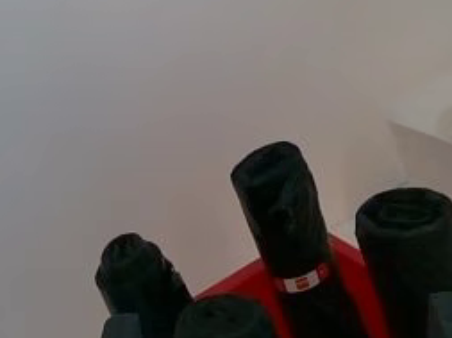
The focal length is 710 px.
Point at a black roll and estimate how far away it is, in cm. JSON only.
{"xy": [276, 186], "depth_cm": 39.2}
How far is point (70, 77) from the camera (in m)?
0.497
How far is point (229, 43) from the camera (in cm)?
55.2
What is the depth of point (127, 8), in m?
0.509
